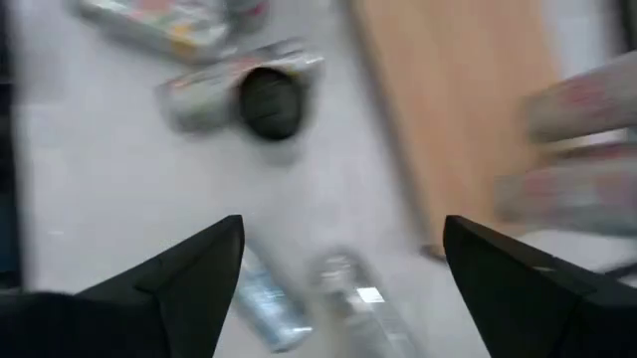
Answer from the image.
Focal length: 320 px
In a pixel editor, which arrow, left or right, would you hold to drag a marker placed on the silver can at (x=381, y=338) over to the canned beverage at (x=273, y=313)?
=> left
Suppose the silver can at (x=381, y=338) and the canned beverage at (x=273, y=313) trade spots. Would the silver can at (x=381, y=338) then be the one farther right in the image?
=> no
